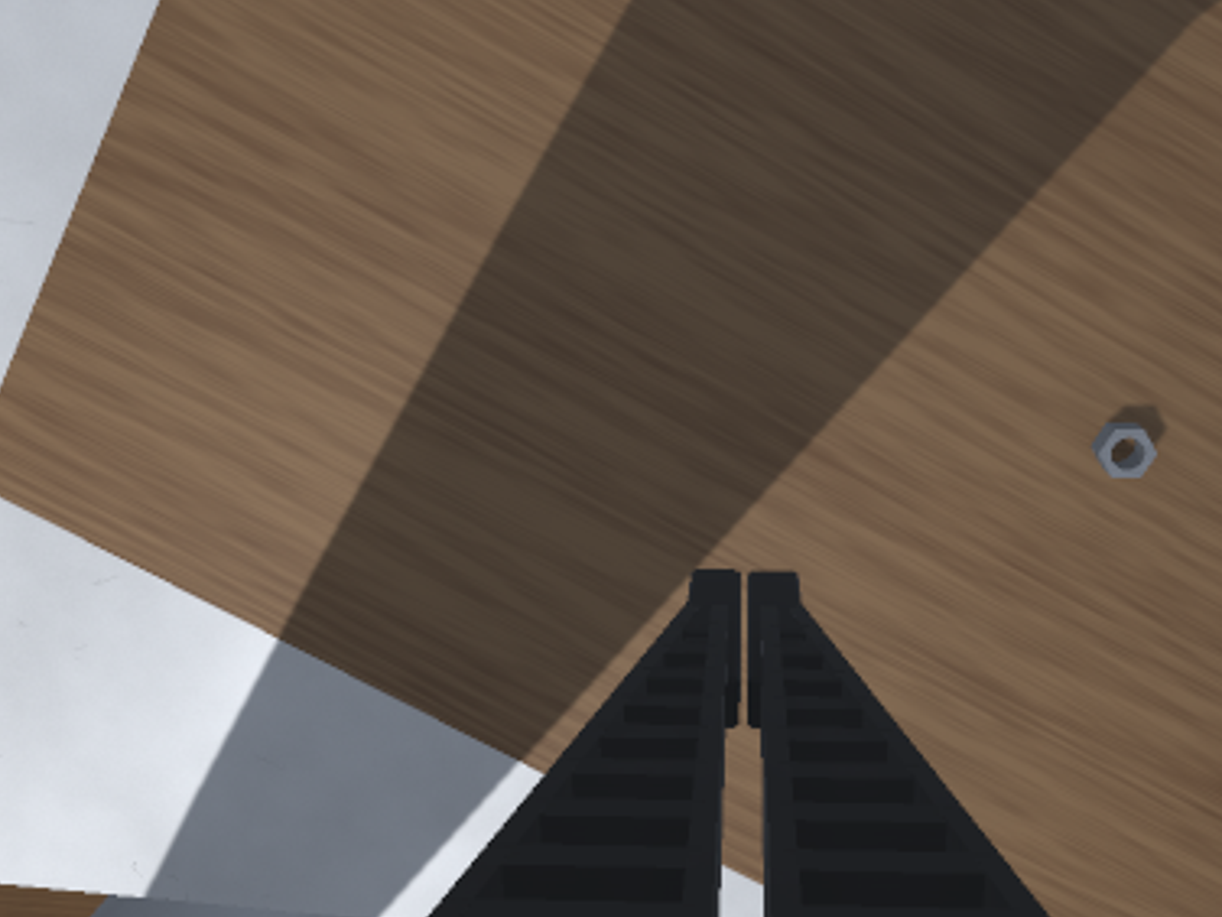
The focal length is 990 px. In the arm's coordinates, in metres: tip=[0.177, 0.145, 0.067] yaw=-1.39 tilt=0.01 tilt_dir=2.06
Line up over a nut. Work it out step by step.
Nut: at (1132, 460)
Spot straight below the gripper: (749, 429)
Gap right in the image ≈ 0.100 m
Gap up in the image ≈ -0.006 m
Image right, in the arm's axes = (cos(yaw), sin(yaw)) = (cos(-1.39), sin(-1.39)) = (0.180, -0.984)
Image up, in the arm's axes = (-sin(yaw), cos(yaw)) = (0.984, 0.180)
Move = gap right × image right + gap up × image up = 0.100 × (0.180, -0.984) + (-0.006) × (0.984, 0.180) = (0.012, -0.099) m
New position = tip + move = (0.177, 0.145) + (0.012, -0.099) = (0.189, 0.046) m
Length of the move = √(0.012² + (-0.099)²) = 0.100 m
Lined up before moving (within 0.02 m)? 0.100 ≥ 0.02, so no
